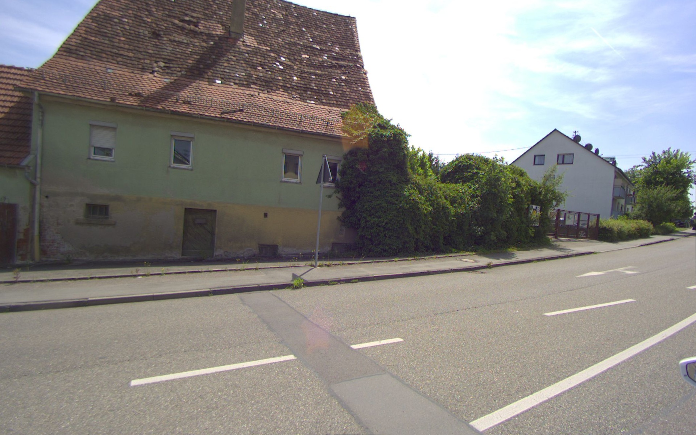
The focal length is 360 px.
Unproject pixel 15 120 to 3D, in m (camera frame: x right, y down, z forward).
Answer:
(-11.15, -3.17, 11.86)

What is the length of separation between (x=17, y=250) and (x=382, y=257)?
1139cm

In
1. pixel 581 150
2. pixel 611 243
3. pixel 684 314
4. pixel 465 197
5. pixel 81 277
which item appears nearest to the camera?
pixel 684 314

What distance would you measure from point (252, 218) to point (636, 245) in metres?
22.1

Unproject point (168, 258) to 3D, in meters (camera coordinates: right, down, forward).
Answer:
(-6.33, 1.28, 12.42)

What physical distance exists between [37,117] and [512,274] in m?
15.2

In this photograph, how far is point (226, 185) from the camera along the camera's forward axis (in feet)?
42.5

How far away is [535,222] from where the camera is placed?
19086 mm

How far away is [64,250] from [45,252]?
515mm

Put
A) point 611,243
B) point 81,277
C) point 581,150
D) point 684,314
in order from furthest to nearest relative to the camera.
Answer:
1. point 581,150
2. point 611,243
3. point 81,277
4. point 684,314

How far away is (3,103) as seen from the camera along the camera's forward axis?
12.3m

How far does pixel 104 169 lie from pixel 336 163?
8.04 m

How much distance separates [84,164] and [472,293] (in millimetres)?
12316

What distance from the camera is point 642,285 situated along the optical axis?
29.3 ft

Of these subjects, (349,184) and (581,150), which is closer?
(349,184)

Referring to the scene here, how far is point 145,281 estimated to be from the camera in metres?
7.43

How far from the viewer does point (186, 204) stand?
12.5 m

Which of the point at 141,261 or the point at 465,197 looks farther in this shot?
the point at 465,197

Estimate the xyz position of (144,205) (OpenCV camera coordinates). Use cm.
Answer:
(-698, -47, 1207)

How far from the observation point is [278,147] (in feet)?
44.5

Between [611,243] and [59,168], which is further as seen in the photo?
[611,243]

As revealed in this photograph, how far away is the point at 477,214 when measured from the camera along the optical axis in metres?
15.6

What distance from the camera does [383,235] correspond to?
13.5 metres
